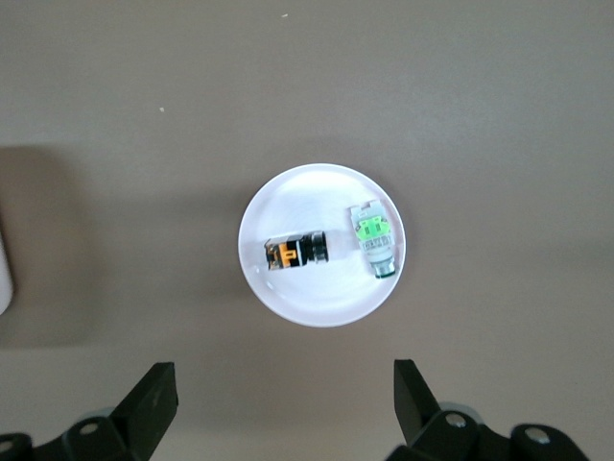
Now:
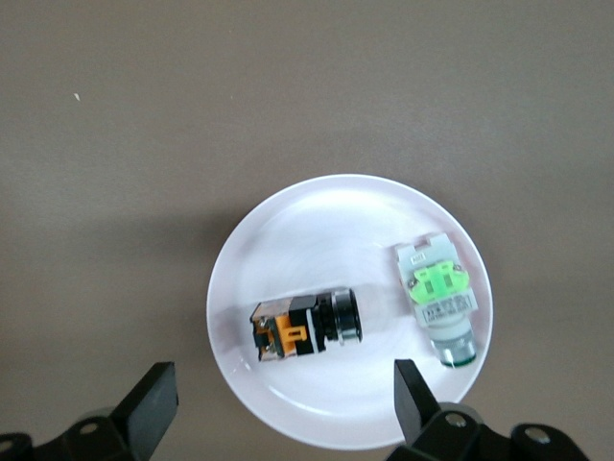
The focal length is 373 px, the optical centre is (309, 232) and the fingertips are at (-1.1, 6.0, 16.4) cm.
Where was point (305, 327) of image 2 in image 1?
[295, 250]
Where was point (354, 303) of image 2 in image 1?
[324, 239]
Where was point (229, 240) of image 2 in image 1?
[252, 201]
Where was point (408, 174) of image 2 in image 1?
[361, 164]
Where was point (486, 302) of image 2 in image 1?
[402, 241]
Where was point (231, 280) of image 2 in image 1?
[253, 225]
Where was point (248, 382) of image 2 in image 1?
[262, 284]
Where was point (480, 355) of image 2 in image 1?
[397, 272]
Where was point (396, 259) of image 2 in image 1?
[350, 215]
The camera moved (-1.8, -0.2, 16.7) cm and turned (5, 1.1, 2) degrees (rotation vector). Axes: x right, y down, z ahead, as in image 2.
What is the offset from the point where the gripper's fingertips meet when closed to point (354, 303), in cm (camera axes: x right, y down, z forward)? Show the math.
Match in image 1: (324, 239)
Lens distortion: small
Without the rotation = (324, 239) rotated by (-5, -1.1, -2) degrees = (318, 271)
Shift in x = 318 − 354 = -36 px
Pixels from centre = 318 − 309 = 9 px
Depth = (focal length × move right − pixels from centre × move ahead) / shift = (373 × (-1.8) − 9 × 16.7) / (-36) = (-671.4 − 150.3) / (-36) = -821.7 / (-36) = 22.8 cm
Right of the camera = (x − centre x) × depth / focal length = (354 − 309) × 22.8 / 373 = 2.8 cm
Down from the camera = (y − centre y) × depth / focal length = (303 − 232) × 22.8 / 373 = 4.3 cm
From the fingertips = (right, down, depth) − fingertips = (2.8, 4.3, 22.8) − (-1.1, 6.0, 16.4) = (3.9, -1.7, 6.4) cm
Between the fingers? no
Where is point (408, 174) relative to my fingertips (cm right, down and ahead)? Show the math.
Match in image 1: (361, 164)
Lens distortion: small
Without the rotation = (361, 164) rotated by (-5, -1.1, -2) degrees = (351, 196)
Shift in x = 351 − 408 = -57 px
Pixels from centre = 351 − 309 = 42 px
Depth = (focal length × move right − pixels from centre × move ahead) / shift = (373 × (-1.8) − 42 × 16.7) / (-57) = (-671.4 − 701.4) / (-57) = -1372.8 / (-57) = 24.1 cm
Right of the camera = (x − centre x) × depth / focal length = (408 − 309) × 24.1 / 373 = 6.4 cm
Down from the camera = (y − centre y) × depth / focal length = (174 − 232) × 24.1 / 373 = -3.7 cm
From the fingertips = (right, down, depth) − fingertips = (6.4, -3.7, 24.1) − (-1.1, 6.0, 16.4) = (7.5, -9.7, 7.7) cm
Between the fingers? no
